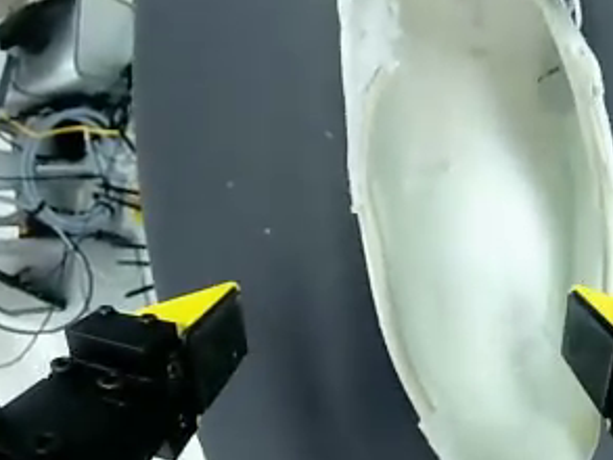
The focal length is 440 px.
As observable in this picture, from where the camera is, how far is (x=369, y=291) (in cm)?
21.7

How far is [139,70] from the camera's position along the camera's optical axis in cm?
24.0

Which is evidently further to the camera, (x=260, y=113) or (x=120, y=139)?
(x=120, y=139)

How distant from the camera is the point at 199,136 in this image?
23.1cm

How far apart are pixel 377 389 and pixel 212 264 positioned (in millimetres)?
109

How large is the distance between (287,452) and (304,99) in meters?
0.204

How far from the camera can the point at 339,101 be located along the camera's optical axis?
0.206 metres

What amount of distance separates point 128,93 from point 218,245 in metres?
0.876

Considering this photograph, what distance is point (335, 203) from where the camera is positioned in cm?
21.4

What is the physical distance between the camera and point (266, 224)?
0.743 feet

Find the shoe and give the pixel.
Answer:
(478, 212)

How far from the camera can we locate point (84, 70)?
807mm

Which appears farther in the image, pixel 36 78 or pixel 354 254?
pixel 36 78

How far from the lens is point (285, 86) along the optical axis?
0.698ft

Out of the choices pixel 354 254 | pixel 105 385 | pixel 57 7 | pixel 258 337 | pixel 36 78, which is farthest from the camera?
pixel 36 78

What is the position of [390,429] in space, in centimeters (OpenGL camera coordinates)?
(4.0, -11.2, -22.6)

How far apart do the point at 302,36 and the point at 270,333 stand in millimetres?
155

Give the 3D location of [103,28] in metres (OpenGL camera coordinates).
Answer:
(-0.482, 0.415, -0.853)
